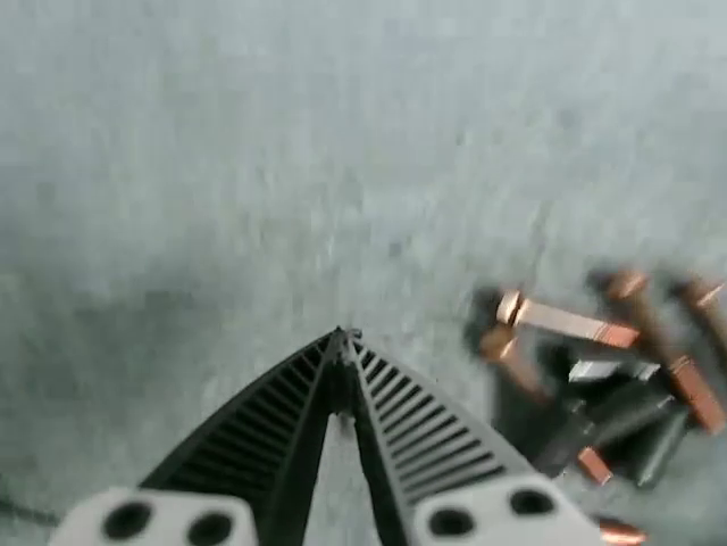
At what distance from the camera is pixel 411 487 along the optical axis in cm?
8.1

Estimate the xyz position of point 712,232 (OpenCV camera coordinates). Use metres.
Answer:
(0.164, -0.018, 0.241)

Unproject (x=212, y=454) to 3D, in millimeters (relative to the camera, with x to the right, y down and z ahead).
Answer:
(-27, 32, 91)

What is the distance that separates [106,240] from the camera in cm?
22.9

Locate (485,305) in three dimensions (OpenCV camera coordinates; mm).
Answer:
(53, 15, 224)

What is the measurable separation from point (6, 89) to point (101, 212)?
0.092 meters

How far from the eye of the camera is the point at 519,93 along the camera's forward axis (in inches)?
10.55

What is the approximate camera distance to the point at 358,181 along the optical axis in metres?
0.244

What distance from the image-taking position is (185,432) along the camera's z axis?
0.202 meters

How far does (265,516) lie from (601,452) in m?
0.164

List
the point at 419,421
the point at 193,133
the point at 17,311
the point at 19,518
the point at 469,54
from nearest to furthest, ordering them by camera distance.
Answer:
1. the point at 419,421
2. the point at 19,518
3. the point at 17,311
4. the point at 193,133
5. the point at 469,54

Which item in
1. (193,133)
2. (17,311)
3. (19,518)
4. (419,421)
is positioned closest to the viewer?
(419,421)

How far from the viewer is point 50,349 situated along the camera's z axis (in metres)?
0.211

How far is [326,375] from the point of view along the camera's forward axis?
12.0 cm

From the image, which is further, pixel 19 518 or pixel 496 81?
pixel 496 81

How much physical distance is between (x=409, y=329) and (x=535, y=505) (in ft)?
0.470

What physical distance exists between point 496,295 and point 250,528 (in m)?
0.174

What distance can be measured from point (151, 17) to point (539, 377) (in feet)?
0.883

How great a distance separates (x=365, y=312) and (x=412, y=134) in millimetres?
96

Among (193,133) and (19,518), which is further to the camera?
(193,133)

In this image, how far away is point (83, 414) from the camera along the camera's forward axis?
0.203 metres

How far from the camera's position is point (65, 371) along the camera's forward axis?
20.8 cm

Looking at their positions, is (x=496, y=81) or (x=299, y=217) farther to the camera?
(x=496, y=81)
